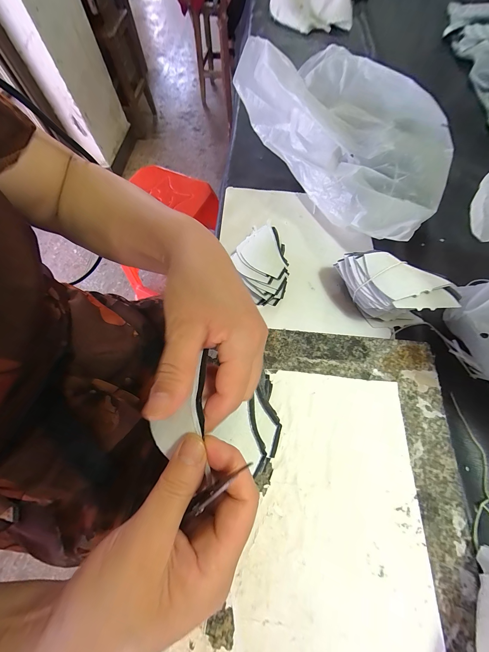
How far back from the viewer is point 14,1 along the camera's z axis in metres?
0.914

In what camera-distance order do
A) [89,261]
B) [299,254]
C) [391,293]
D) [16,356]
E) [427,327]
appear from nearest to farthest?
[16,356]
[391,293]
[427,327]
[299,254]
[89,261]

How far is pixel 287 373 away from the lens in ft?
0.979

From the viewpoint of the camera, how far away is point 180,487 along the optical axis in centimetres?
14.1

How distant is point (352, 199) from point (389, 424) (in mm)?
316

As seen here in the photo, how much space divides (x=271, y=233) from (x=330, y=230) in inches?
4.52

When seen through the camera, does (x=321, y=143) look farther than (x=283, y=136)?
No

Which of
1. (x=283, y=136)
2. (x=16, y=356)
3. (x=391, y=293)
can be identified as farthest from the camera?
(x=283, y=136)

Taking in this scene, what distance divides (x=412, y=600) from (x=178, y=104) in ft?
9.230

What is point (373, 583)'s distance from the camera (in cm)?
22.1

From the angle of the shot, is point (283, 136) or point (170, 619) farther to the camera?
point (283, 136)

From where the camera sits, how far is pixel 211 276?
17.0 centimetres

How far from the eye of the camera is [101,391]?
0.320 m

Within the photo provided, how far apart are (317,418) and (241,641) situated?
0.642ft

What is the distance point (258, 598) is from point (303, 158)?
0.590 m

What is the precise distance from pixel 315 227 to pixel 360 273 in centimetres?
15.8

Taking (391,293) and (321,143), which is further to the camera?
(321,143)

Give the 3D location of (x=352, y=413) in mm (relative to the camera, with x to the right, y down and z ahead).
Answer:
(122, 99, 278)

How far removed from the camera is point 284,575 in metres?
0.224

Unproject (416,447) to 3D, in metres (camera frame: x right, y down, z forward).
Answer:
(0.185, 0.130, 0.264)

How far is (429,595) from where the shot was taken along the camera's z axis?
0.710ft

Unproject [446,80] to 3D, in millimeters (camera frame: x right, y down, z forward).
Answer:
(422, -512, 513)

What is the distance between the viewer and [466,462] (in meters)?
0.280
